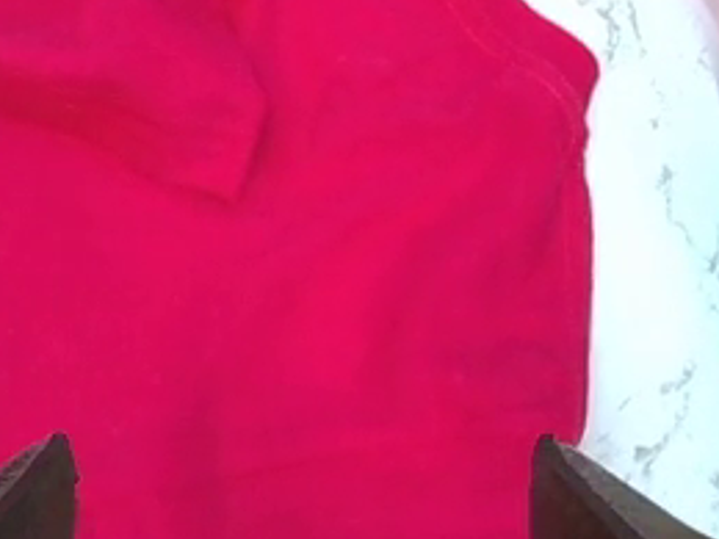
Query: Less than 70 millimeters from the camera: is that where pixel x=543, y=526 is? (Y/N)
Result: N.
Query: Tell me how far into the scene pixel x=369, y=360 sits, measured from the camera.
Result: Its depth is about 32.4 centimeters.
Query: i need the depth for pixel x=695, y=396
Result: The depth is 35.3 centimeters.
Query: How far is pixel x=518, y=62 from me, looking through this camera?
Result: Looks like 36.9 centimeters.
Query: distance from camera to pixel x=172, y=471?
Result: Somewhere near 29.9 centimeters.
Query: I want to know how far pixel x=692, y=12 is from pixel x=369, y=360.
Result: I get 19.1 centimeters.
